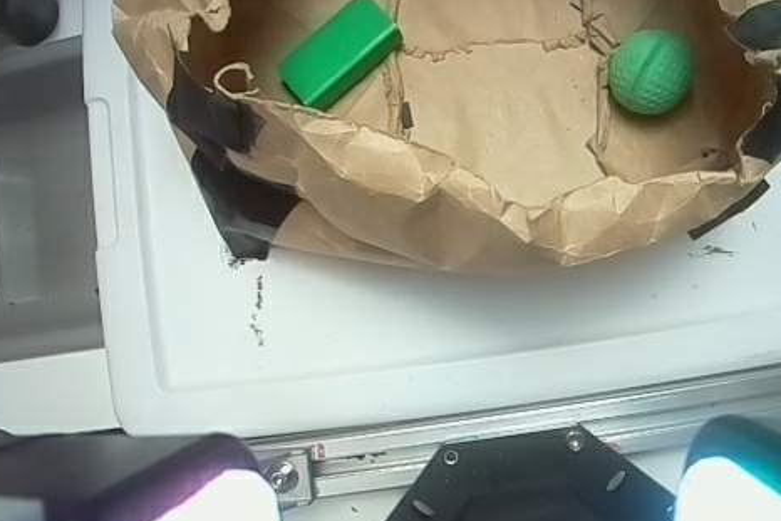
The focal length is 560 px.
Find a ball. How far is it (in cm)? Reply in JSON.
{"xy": [649, 72], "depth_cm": 25.7}
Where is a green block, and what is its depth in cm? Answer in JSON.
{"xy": [341, 51], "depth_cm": 27.7}
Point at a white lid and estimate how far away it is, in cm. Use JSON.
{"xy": [503, 315], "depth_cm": 28.4}
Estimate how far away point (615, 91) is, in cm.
27.1
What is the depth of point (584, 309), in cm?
28.2
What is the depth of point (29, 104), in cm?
30.7
